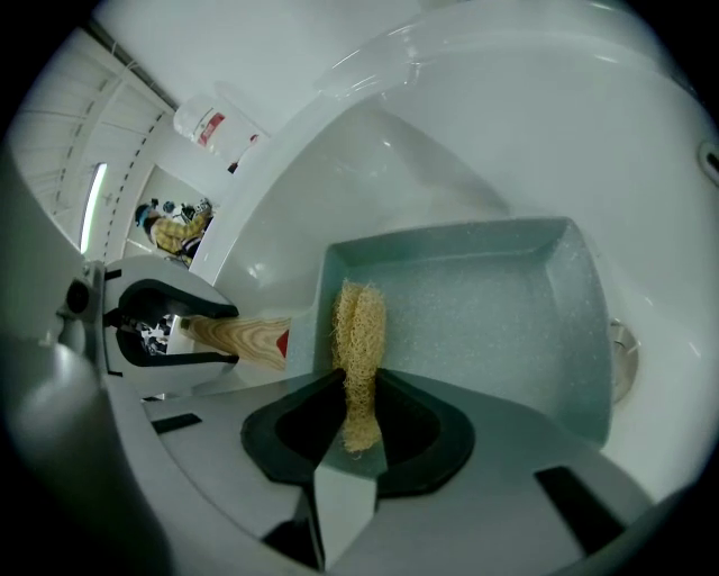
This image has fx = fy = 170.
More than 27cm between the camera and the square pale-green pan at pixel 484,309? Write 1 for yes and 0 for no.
0
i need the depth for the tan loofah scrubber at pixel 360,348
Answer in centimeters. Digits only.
9.9
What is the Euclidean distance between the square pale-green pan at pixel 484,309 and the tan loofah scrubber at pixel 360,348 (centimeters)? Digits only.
9.4
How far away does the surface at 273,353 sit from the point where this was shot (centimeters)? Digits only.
11.1
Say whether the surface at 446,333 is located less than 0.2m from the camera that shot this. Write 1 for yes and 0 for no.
1
